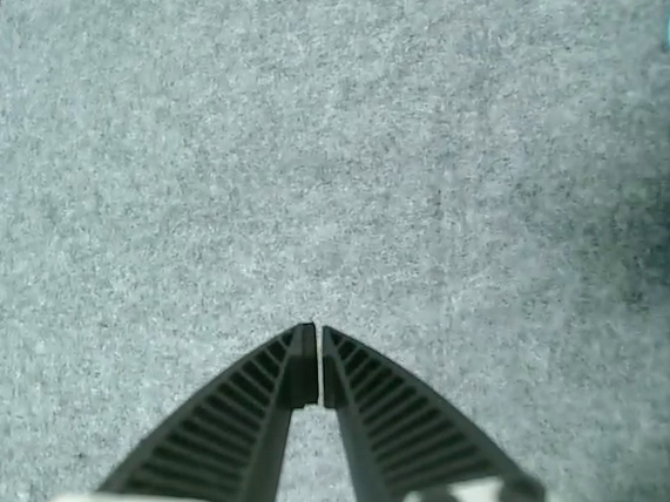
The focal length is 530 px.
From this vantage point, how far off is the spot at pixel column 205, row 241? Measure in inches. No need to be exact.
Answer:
11 in.
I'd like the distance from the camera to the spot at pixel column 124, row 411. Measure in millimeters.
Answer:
282 mm.
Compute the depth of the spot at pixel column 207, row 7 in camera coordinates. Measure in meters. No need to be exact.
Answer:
0.29 m.
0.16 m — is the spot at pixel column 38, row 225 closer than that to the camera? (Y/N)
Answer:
N.
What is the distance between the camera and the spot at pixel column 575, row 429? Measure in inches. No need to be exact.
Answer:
9 in.
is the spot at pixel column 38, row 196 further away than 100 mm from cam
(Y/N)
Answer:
Y.
